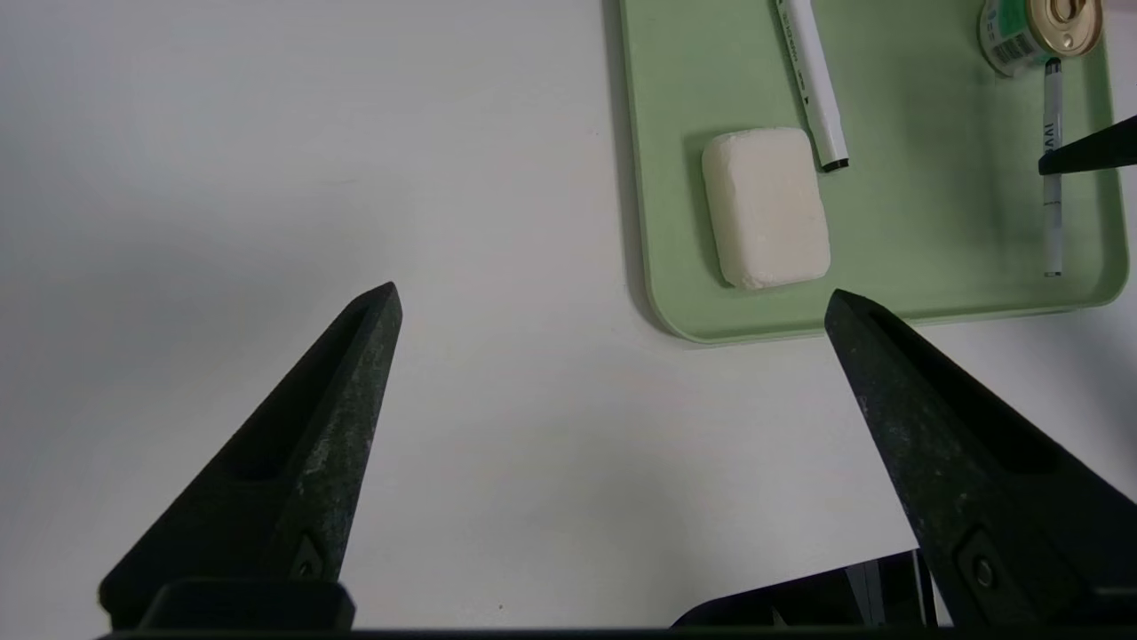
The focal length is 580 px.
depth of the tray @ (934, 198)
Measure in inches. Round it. 15 in
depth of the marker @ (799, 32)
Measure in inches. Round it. 13 in
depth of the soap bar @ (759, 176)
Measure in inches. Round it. 12 in
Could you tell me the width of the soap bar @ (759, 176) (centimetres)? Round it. 6 cm
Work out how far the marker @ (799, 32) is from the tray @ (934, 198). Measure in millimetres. 143 mm
